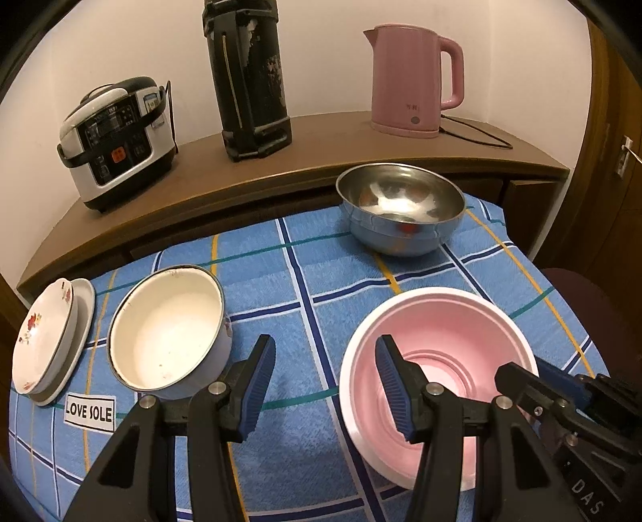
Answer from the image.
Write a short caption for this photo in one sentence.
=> Two robot grippers reach over a table set with bowls and plates on a blue checked cloth.
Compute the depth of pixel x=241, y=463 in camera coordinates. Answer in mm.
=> 118 mm.
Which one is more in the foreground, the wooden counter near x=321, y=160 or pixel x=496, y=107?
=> The wooden counter near x=321, y=160.
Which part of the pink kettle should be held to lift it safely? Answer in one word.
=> Handle
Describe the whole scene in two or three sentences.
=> A table covered with a blue checked cloth holds a metal bowl, a white bowl, a pink basin and some plates standing on edge. Behind it, a curved brown counter carries a multicooker, a tall black container and a pink kettle. Black robot grippers with blue pads reach in from the bottom of the view.
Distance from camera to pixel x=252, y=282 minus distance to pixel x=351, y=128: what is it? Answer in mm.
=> -209 mm.
